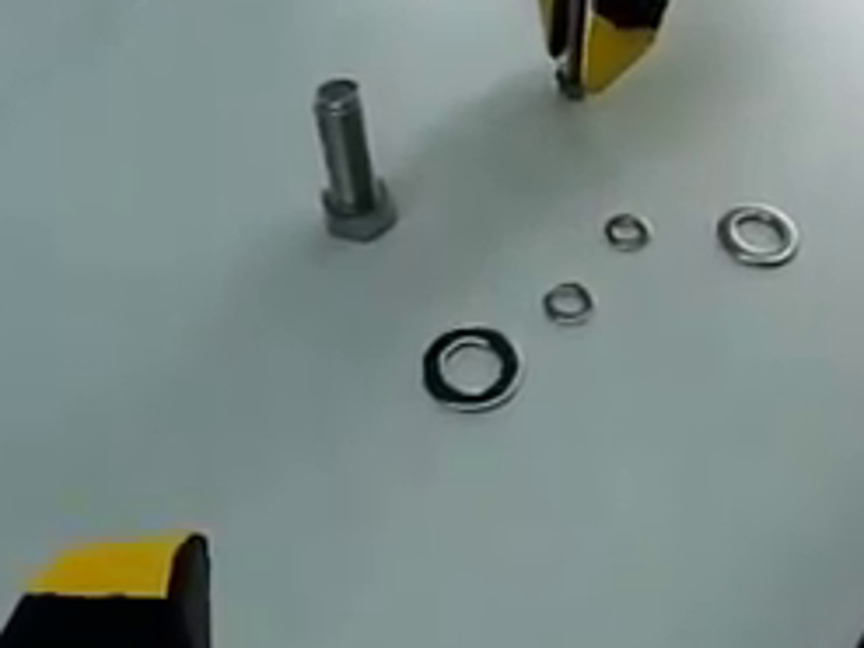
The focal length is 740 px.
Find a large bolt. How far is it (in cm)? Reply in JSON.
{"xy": [358, 208], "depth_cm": 29.3}
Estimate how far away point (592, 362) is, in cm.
25.9
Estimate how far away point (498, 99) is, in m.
0.37
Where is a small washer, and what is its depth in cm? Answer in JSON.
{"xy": [484, 338], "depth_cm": 26.4}
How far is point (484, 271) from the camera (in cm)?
28.9
